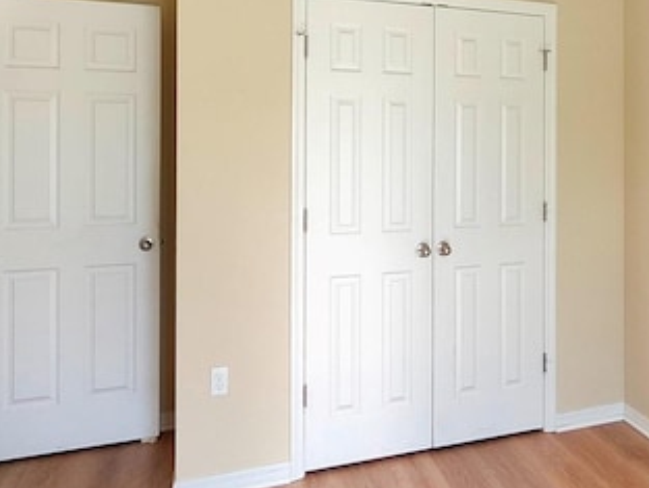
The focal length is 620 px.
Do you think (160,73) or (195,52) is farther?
(160,73)

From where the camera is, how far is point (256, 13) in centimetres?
256

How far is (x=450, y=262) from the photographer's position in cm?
283

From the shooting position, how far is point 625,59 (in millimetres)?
2871

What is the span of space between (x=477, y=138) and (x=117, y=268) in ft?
5.76

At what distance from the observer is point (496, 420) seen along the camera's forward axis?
292 cm

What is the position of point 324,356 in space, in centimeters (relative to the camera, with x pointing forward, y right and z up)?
(274, 1, -48)

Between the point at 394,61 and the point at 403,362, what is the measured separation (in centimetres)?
134

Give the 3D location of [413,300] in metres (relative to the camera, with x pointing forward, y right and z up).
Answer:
(2.81, 0.41, -0.25)

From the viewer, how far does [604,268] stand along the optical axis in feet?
9.69

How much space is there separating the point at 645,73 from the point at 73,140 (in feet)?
8.66

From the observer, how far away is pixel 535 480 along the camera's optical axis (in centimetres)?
252

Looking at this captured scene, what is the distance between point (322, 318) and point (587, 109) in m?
1.62

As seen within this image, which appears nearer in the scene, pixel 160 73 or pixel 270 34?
pixel 270 34

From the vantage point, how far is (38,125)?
2.98m

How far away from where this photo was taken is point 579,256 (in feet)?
9.60

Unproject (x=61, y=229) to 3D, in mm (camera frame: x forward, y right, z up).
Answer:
(3032, -1126, 70)

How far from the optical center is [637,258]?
2.85 metres

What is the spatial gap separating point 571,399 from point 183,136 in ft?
7.13

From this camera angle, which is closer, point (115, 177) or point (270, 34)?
point (270, 34)

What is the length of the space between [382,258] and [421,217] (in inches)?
10.2
